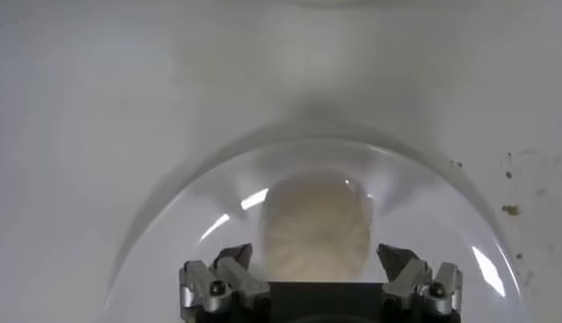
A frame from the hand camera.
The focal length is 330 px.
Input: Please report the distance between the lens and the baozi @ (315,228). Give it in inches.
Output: 9.9 in
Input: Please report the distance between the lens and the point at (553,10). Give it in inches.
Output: 11.2 in
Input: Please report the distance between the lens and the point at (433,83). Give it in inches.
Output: 10.9 in
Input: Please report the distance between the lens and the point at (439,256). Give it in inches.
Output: 9.9 in
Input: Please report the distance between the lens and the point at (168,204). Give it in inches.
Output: 9.7 in
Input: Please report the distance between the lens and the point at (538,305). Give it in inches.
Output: 10.2 in
